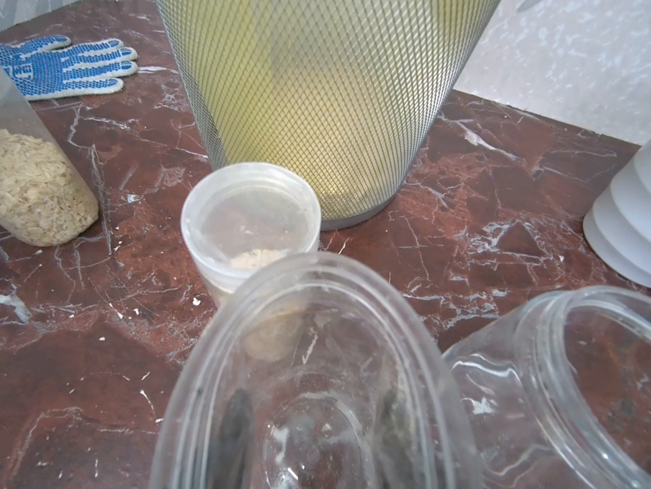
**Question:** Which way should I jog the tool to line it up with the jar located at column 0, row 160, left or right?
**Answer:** left

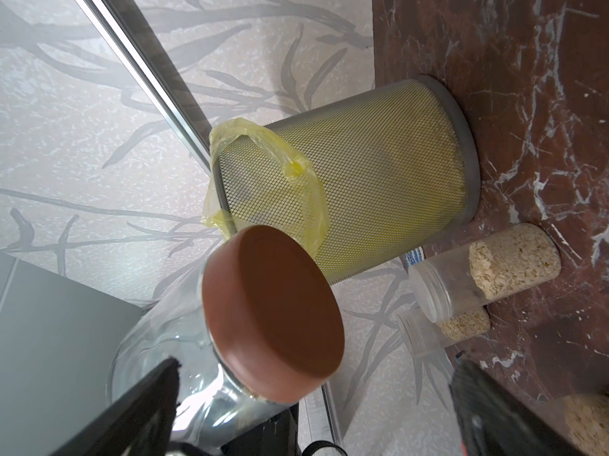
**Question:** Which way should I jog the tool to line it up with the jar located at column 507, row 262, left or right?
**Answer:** right

